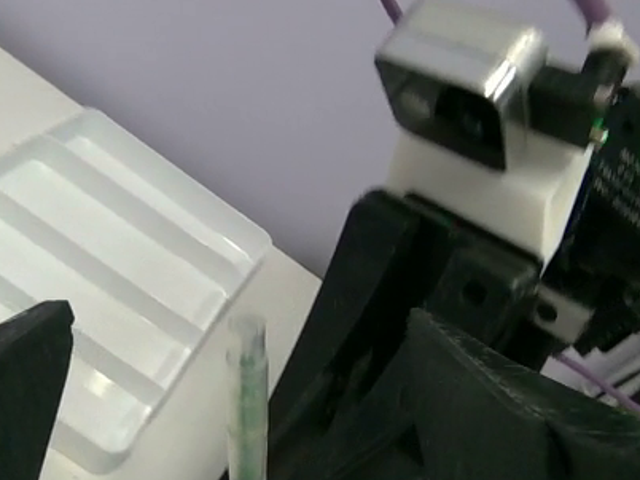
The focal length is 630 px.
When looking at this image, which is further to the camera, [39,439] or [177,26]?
[177,26]

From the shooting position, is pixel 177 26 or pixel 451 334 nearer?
pixel 451 334

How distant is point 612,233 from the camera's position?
0.774 feet

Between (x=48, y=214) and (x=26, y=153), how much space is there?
0.257 ft

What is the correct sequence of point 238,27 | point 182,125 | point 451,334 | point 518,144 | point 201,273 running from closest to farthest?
point 451,334, point 518,144, point 201,273, point 238,27, point 182,125

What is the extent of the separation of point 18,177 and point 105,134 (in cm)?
13.3

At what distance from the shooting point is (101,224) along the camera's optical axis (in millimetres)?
637

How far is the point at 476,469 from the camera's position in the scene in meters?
0.102

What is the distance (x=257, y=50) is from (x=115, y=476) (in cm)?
48.5

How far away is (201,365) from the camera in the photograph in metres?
0.586

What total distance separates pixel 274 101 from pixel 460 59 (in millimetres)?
598

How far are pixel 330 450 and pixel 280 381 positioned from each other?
27 mm

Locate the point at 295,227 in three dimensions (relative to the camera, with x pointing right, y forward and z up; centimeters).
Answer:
(-3.3, 81.4, 1.6)

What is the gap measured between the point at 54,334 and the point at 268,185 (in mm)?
669

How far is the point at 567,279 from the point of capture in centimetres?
25.7

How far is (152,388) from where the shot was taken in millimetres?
530

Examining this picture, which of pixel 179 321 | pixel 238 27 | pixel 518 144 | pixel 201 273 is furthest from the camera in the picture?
pixel 238 27

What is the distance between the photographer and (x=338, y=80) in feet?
2.350

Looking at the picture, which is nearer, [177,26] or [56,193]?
[56,193]

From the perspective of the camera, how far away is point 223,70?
2.444 ft

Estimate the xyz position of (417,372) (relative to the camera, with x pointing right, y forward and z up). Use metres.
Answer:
(0.021, 0.139, -0.029)

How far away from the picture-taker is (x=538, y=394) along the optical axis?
94 mm

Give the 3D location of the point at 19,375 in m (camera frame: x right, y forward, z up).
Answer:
(-0.058, 0.116, -0.026)
